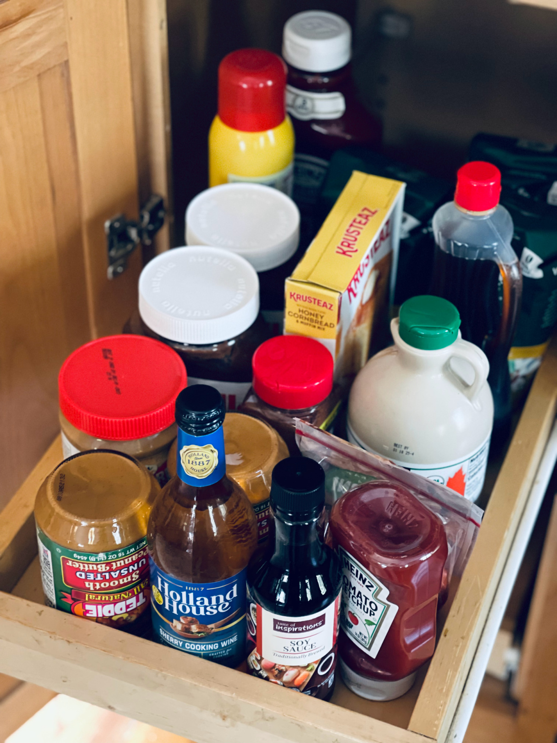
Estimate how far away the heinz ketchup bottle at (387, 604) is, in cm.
61.5
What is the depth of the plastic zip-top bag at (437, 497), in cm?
66.1
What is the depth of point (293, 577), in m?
0.578
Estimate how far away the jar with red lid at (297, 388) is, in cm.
70.9
